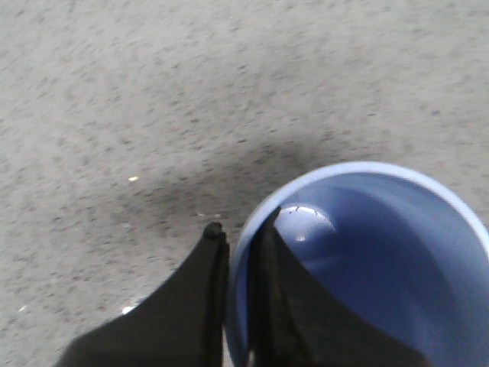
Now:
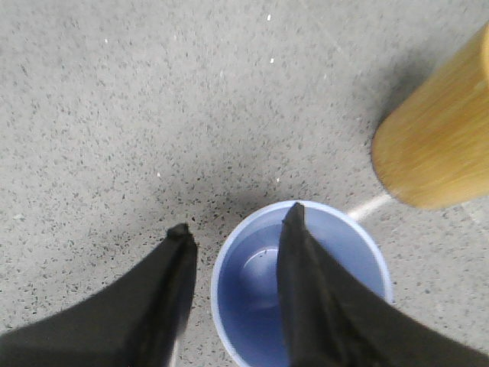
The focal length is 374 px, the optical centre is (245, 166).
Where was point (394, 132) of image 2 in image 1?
out of view
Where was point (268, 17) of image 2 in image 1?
out of view
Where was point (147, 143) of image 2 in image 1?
out of view
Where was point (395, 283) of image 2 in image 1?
out of view
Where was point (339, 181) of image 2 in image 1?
out of view
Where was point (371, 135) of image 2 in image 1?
out of view
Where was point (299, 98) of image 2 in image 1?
out of view
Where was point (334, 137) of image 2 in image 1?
out of view
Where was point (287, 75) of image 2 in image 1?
out of view
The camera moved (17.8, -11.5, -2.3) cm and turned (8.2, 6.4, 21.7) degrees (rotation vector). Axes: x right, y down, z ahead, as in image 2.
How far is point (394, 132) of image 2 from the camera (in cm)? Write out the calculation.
Same point in image 1: out of view, so can't triangulate
Estimated depth ≈ 25.2 cm
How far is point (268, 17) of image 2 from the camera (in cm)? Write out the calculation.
Same point in image 1: out of view, so can't triangulate
Estimated depth ≈ 32.0 cm
